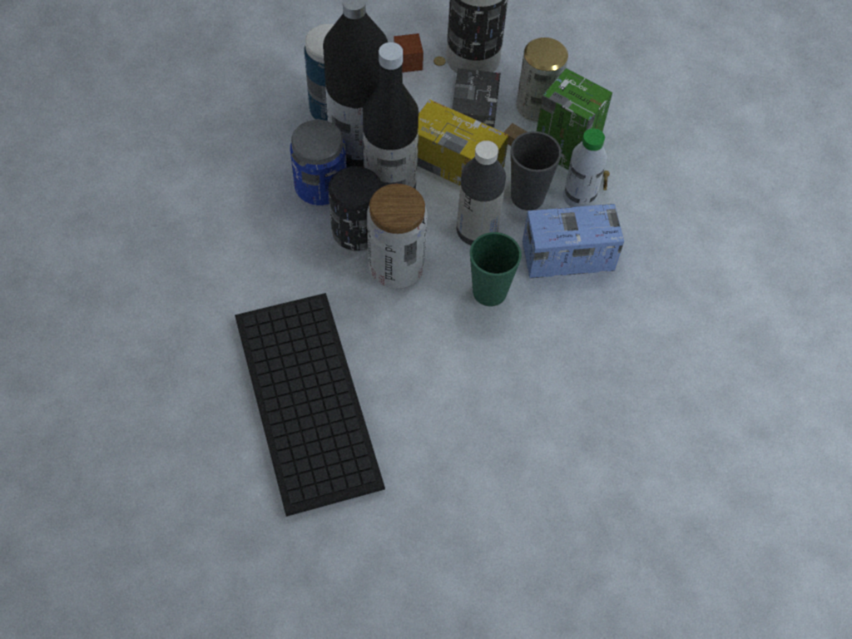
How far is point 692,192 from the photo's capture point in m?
1.71

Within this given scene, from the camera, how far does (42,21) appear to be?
1843 millimetres

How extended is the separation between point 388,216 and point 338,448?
1.011ft

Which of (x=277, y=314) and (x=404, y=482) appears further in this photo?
(x=277, y=314)

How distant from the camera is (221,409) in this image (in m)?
1.51

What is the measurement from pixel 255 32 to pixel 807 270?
0.94m

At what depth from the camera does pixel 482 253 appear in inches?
61.72

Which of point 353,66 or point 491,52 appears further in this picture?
point 491,52

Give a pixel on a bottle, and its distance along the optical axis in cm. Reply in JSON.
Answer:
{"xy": [351, 73], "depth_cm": 151.1}

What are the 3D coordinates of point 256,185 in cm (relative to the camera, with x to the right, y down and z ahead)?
(-25.2, -20.0, 169.2)

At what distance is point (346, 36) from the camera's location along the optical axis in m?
1.48

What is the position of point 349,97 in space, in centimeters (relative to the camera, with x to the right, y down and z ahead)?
(-10.4, -30.4, 155.4)

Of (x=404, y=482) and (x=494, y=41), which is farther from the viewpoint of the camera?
(x=494, y=41)

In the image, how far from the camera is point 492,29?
1724 millimetres

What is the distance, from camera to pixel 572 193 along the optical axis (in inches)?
65.47

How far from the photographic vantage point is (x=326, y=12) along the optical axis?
1.87 m

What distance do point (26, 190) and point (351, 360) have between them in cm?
56.2

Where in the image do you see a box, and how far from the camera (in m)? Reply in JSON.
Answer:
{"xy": [453, 141], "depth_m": 1.649}

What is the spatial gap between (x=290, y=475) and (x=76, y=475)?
276 mm
